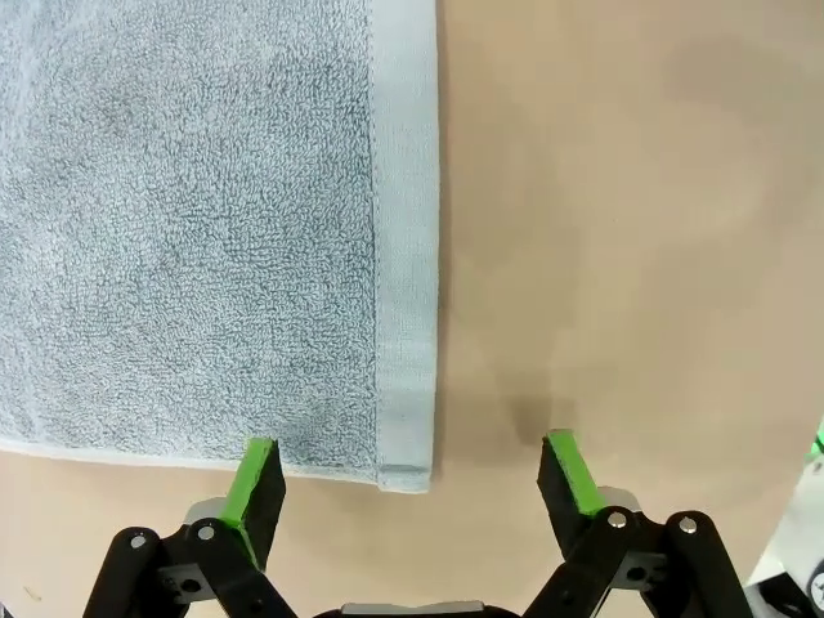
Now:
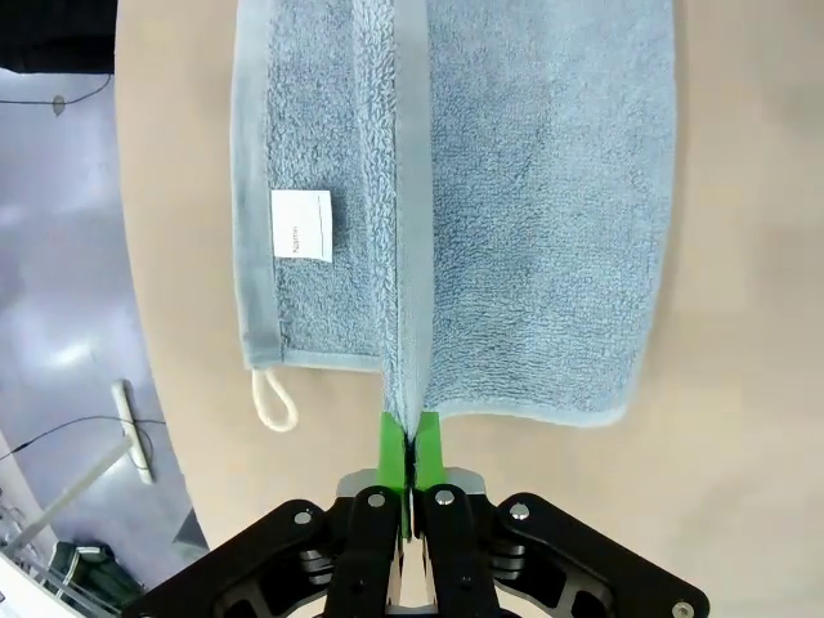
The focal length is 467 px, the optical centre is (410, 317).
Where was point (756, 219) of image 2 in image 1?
[112, 253]
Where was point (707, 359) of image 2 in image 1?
[135, 424]
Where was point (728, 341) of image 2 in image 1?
[146, 403]
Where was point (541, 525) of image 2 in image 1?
on the gripper
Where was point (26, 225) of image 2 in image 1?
out of view
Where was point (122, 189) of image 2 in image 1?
out of view
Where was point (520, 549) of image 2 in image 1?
on the gripper
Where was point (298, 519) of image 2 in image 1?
on the gripper
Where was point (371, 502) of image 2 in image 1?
on the gripper
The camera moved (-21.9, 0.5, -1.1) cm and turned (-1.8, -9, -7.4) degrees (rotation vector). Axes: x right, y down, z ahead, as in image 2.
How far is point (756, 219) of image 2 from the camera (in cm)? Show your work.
Same point in image 1: (112, 253)
Lens distortion: too large to triangulate
Estimated depth ≈ 15.6 cm
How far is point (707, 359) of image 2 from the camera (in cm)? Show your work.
Same point in image 1: (135, 424)
Lens distortion: too large to triangulate
Estimated depth ≈ 18.2 cm
